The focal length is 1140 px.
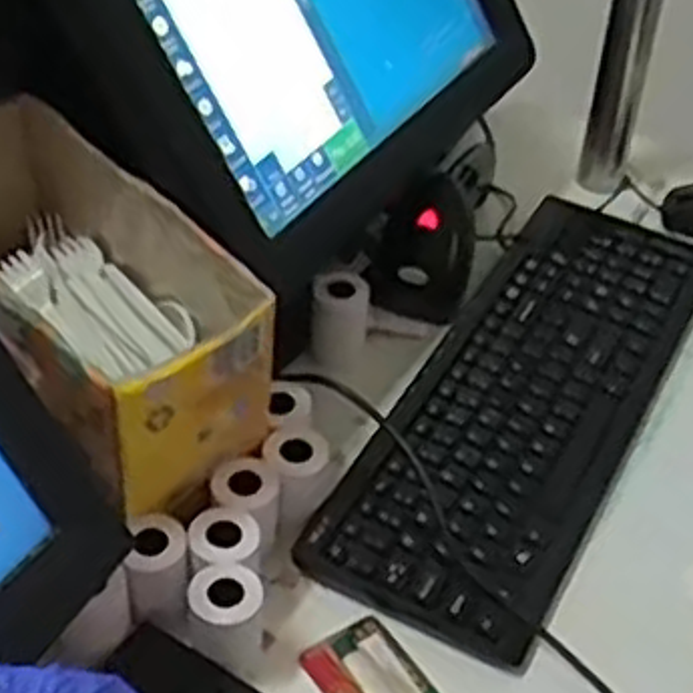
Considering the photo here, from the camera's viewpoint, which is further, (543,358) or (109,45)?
(543,358)

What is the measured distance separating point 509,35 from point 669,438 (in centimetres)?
32.3

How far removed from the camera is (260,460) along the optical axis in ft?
2.122

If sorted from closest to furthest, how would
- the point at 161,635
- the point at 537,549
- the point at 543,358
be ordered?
the point at 161,635
the point at 537,549
the point at 543,358

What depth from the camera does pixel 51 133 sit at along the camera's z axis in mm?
675

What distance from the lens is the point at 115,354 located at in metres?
0.653

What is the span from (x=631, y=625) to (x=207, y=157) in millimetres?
346

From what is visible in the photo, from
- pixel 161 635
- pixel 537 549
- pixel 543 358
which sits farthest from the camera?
pixel 543 358

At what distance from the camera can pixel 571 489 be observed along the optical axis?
694 millimetres

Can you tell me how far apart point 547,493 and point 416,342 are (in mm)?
170

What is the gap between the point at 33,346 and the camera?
1.839ft

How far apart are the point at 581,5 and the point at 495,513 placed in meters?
0.579

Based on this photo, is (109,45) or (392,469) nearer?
(109,45)

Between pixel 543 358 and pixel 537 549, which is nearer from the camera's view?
pixel 537 549

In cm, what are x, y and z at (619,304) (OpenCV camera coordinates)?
(19.3, -2.9, 82.7)

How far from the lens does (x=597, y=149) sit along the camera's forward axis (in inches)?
38.45

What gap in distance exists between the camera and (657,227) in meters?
0.923

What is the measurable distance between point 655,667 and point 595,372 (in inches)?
8.72

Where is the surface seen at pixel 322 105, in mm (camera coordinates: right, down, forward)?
(-16, -151, 725)

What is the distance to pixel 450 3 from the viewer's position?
0.836 m

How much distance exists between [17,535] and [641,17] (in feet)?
2.122

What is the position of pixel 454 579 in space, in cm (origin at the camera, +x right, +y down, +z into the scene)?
(6.0, 13.0, 63.4)

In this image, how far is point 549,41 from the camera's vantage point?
1113 mm
